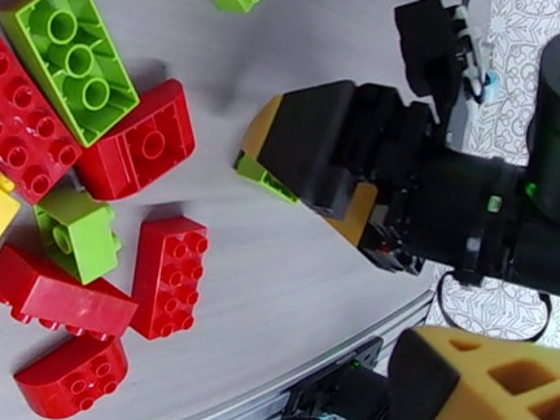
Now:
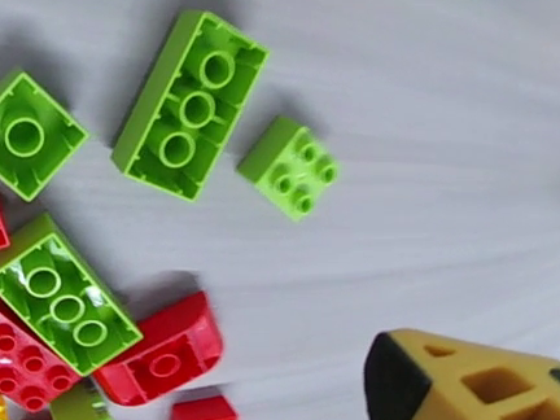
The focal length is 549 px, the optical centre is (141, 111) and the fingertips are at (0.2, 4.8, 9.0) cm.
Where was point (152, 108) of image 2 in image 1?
out of view
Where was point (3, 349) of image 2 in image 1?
[20, 105]
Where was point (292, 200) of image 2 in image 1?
out of view
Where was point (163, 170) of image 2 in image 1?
out of view
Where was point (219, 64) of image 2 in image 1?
out of view
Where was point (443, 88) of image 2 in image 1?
out of view
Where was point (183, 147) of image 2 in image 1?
out of view
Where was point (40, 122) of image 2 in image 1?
out of view
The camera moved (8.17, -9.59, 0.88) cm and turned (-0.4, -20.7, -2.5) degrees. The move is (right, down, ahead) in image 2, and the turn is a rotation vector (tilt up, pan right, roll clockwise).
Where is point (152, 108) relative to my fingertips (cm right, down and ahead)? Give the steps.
Same point in image 1: out of view, so can't triangulate
Depth ≈ 19.2 cm
Right of the camera = (x - centre x) × depth / focal length = (152 - 141) × 19.2 / 549 = 0.4 cm
Down from the camera = (y - centre y) × depth / focal length = (108 - 111) × 19.2 / 549 = -0.1 cm
Offset = (right, down, depth) - fingertips = (0.4, -0.1, 19.2) - (0.2, 4.8, 9.0) = (0.2, -4.9, 10.2) cm
Would closing now pinch that exact spot? no
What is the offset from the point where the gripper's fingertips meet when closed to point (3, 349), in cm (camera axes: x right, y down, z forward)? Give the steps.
Same point in image 1: (20, 105)
Lens distortion: too large to triangulate
Depth ≈ 19.0 cm
Right of the camera ≈ -5.3 cm
Down from the camera ≈ 9.1 cm
Offset = (right, down, depth) - fingertips = (-5.3, 9.1, 19.0) - (0.2, 4.8, 9.0) = (-5.5, 4.3, 10.0) cm
Would closing now pinch that exact spot? no
